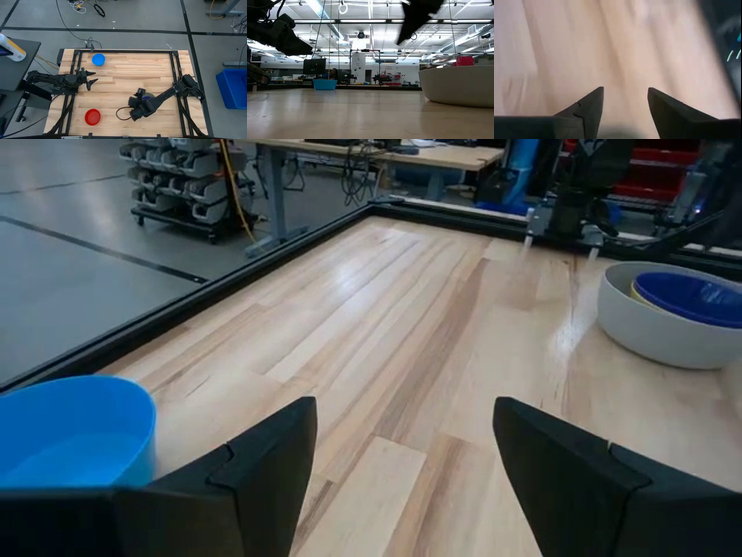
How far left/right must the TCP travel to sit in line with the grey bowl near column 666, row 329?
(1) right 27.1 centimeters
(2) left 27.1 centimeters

(1) right 27.1 centimeters

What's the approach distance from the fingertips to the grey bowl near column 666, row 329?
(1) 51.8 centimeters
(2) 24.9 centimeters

(2) 24.9 centimeters

